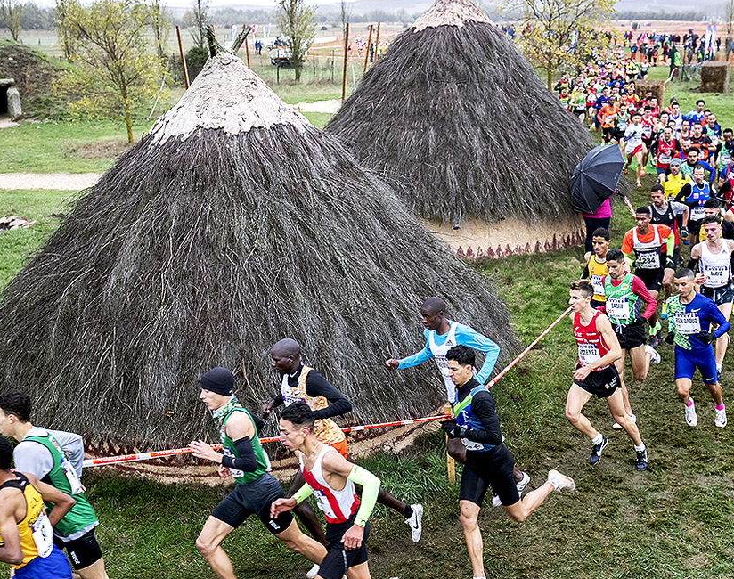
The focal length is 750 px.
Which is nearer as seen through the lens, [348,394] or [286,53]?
[348,394]

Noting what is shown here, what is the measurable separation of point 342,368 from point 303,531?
5.19 ft

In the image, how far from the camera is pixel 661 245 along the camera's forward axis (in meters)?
9.71

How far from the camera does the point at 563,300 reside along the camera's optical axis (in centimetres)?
1242

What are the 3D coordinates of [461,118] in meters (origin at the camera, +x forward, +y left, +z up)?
(13.58, -1.72, 3.10)

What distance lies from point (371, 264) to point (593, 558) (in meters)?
3.61

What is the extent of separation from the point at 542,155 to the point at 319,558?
394 inches

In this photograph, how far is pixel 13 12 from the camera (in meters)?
48.6

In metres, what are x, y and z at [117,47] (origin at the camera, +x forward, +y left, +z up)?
(24.28, 7.93, 7.68)

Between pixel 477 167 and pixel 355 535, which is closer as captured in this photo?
pixel 355 535

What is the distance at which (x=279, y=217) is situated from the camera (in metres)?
7.79

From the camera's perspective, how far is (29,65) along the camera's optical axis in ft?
109

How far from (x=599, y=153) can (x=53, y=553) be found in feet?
37.4

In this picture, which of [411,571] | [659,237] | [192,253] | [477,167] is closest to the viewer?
[411,571]

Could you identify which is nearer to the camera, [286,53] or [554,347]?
[554,347]

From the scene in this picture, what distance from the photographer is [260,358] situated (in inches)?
284

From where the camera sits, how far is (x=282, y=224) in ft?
25.5

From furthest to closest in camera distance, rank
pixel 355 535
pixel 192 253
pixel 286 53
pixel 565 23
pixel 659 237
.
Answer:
pixel 286 53 → pixel 565 23 → pixel 659 237 → pixel 192 253 → pixel 355 535

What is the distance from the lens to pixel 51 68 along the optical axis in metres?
33.8

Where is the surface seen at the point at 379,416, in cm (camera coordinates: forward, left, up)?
(748, -12, -128)

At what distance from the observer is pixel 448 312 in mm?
8313

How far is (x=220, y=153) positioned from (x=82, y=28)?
60.4 feet

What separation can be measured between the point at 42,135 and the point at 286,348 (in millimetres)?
26778
